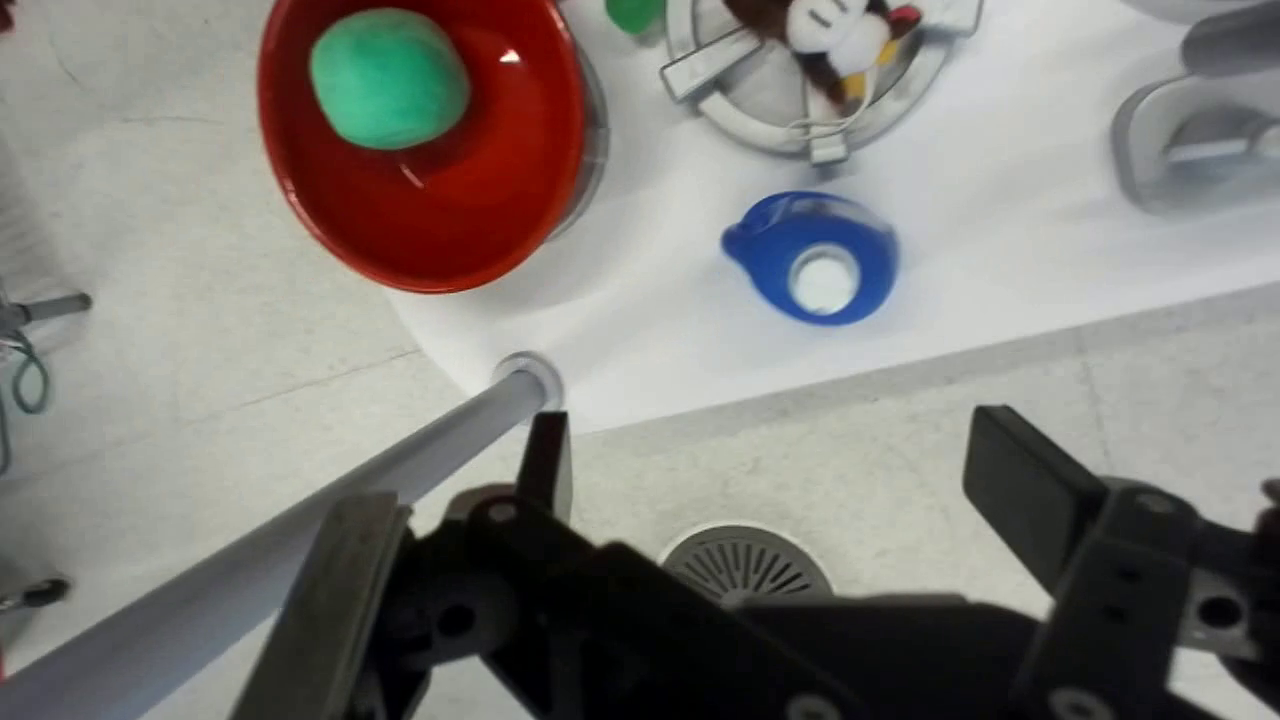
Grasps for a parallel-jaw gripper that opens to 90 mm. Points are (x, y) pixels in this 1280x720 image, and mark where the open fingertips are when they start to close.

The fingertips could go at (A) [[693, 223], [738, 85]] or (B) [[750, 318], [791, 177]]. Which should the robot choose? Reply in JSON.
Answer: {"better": "B", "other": "misses"}

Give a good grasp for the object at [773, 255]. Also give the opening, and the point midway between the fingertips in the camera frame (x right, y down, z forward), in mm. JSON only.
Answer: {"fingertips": [[783, 331], [830, 184]], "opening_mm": 64, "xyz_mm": [68, -42, 305]}

